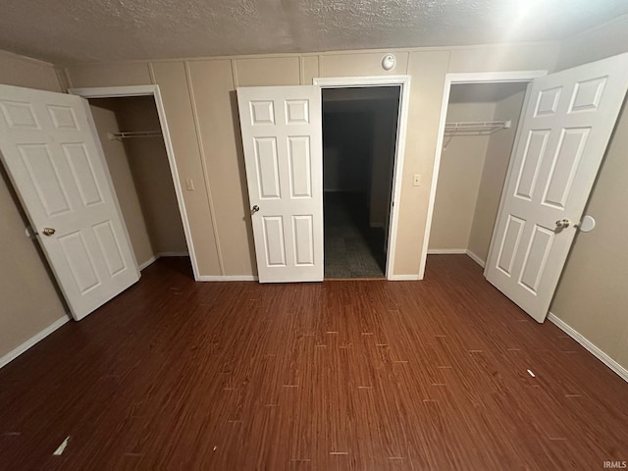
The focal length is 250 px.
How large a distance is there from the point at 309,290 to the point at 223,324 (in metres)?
0.94

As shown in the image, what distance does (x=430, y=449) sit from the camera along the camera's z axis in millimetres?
1319

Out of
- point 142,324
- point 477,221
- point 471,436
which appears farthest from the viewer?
point 477,221

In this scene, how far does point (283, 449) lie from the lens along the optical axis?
52.7 inches

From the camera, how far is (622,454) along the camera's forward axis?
1.27m

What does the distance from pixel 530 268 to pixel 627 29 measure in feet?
5.76

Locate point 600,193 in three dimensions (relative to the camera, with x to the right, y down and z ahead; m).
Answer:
(2.10, -0.31, 1.80)

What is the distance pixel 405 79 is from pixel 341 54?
2.01 ft

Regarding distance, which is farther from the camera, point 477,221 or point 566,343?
point 477,221

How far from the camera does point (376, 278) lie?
2.93m

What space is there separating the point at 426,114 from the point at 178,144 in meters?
2.45

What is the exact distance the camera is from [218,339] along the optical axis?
212cm

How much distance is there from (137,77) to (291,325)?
107 inches

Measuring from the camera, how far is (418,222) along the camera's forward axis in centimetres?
267

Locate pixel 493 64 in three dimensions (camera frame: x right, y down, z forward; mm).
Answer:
(1580, -1511, 2170)

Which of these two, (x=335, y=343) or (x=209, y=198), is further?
(x=209, y=198)

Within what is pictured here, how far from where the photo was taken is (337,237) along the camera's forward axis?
4188 mm

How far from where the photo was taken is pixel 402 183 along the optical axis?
8.32 ft

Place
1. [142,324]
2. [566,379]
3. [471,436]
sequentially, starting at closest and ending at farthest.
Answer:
[471,436] < [566,379] < [142,324]

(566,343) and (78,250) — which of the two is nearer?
(566,343)

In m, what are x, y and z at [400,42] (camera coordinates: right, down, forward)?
(0.72, -1.60, 2.04)

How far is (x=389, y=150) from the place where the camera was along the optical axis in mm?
3947

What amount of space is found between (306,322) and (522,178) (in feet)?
7.93
